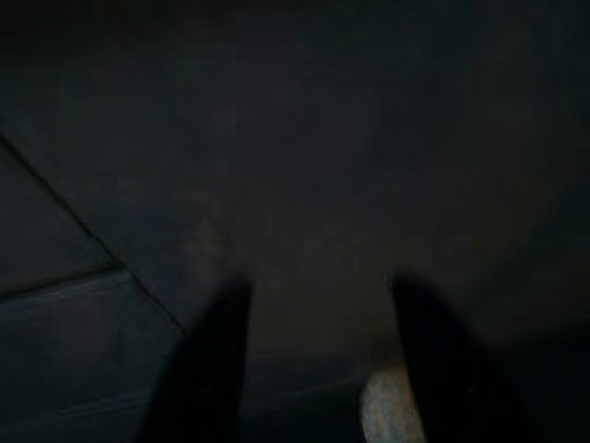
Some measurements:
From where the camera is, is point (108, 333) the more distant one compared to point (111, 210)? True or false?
True.
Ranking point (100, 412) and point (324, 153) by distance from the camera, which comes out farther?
Point (100, 412).
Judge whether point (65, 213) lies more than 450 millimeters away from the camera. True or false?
False.
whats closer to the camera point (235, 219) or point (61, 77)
Point (61, 77).
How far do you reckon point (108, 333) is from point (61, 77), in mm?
About 237 millimeters.
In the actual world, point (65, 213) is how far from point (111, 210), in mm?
About 23 millimeters.
